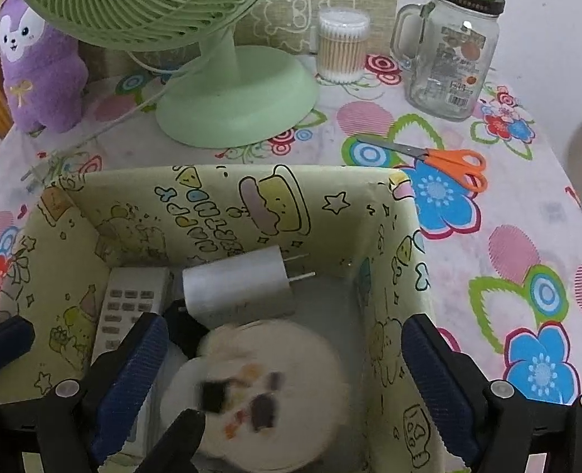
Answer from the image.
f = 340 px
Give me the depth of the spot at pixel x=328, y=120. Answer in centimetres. 31.9 cm
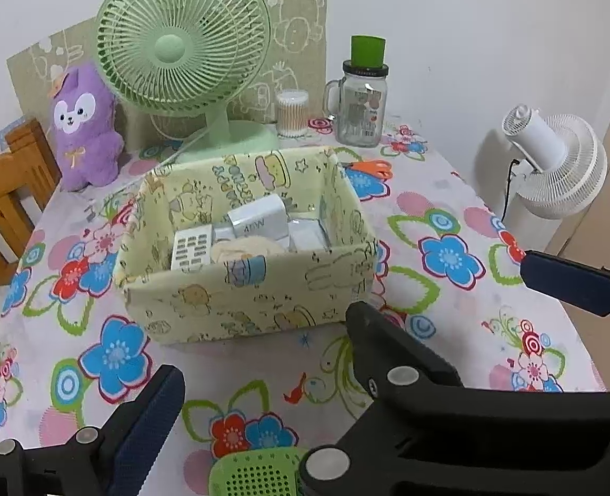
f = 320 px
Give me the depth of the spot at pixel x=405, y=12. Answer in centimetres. 48.4 cm
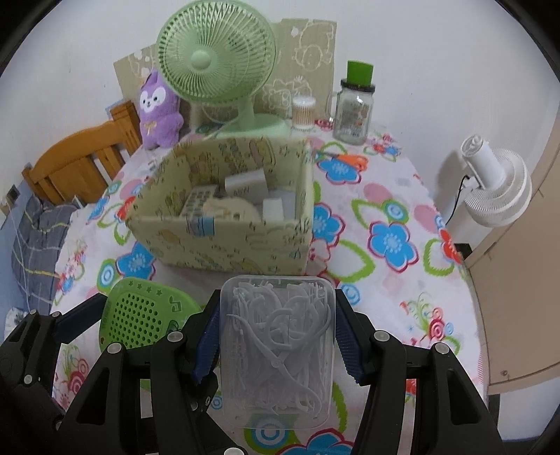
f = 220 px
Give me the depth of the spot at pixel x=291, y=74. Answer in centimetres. 41.4 cm
